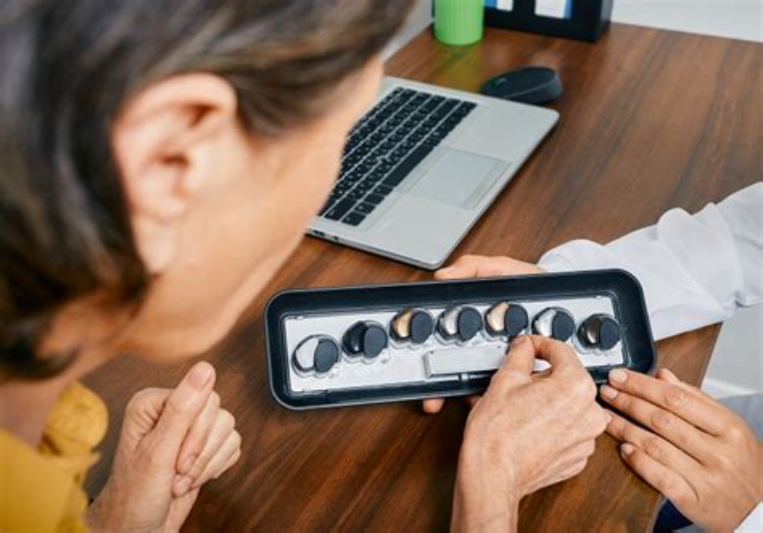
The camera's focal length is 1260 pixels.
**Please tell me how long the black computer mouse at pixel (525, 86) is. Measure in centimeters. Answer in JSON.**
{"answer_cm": 9}

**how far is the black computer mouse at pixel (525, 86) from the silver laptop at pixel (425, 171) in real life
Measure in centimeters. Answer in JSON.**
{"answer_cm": 20}

